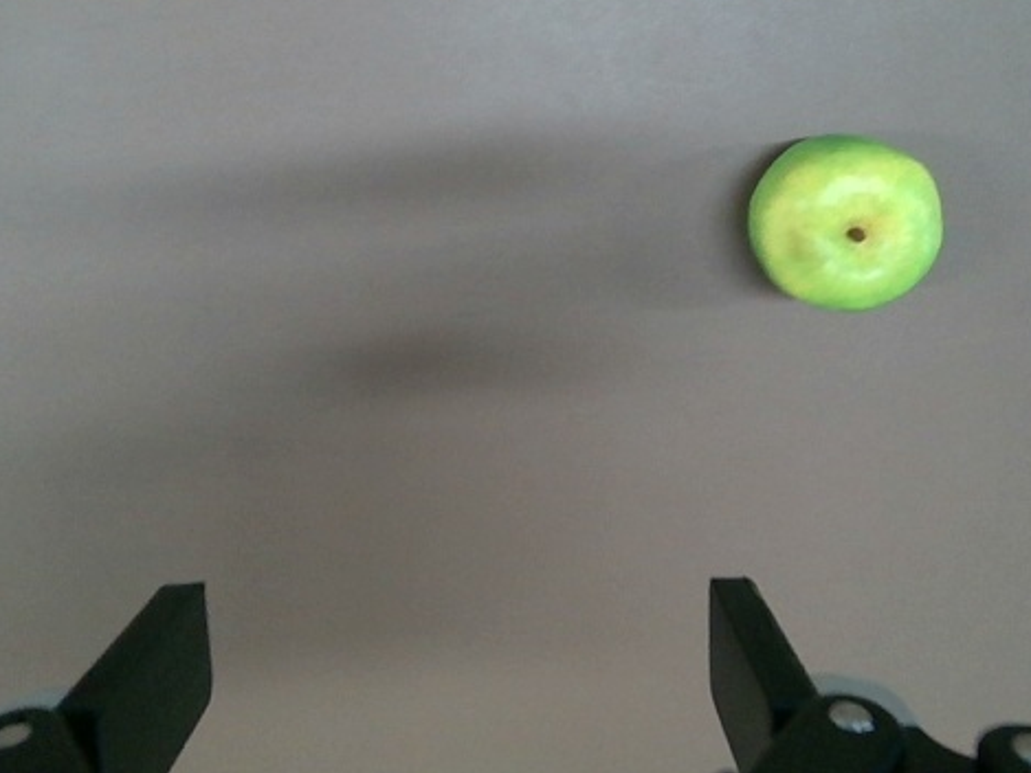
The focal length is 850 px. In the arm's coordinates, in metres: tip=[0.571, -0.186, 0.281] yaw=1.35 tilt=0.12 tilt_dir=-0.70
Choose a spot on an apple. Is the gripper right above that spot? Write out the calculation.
Apple: pixel (845, 207)
Where the gripper would land: (520, 278)
Gap right in the picture ≈ 0.143 m
Gap up in the picture ≈ 0.045 m
Picture right, in the arm's axes = (cos(yaw), sin(yaw)) = (cos(1.35), sin(1.35)) = (0.219, 0.976)
Picture up, in the arm's axes = (-sin(yaw), cos(yaw)) = (-0.976, 0.219)
Move = gap right · picture right + gap up · picture up = 0.143 · (0.219, 0.976) + 0.045 · (-0.976, 0.219) = (-0.013, 0.149) m
Goal = tip + move = (0.571, -0.186) + (-0.013, 0.149) = (0.558, -0.037) m
Distance to move = √((-0.013)² + 0.149²) = 0.150 m
Lined up (within 0.02 m)? 0.150 ≥ 0.02, so no
